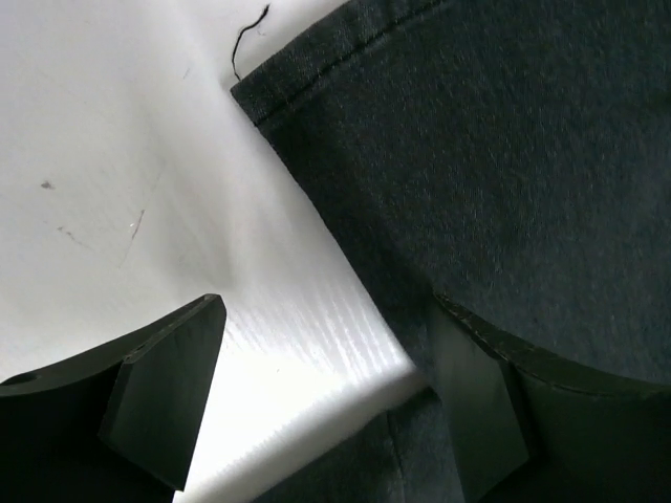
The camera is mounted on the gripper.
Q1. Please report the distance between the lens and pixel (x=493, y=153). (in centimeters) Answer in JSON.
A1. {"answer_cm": 15.0}

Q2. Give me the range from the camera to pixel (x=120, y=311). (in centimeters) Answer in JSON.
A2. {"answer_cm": 15.8}

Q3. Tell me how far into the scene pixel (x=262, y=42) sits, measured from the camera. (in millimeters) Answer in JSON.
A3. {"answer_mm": 138}

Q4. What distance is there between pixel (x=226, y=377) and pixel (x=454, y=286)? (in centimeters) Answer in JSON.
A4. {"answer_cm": 10.1}

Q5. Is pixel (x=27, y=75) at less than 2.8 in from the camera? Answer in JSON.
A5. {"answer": false}

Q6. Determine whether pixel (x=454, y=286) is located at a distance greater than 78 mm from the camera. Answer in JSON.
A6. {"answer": true}

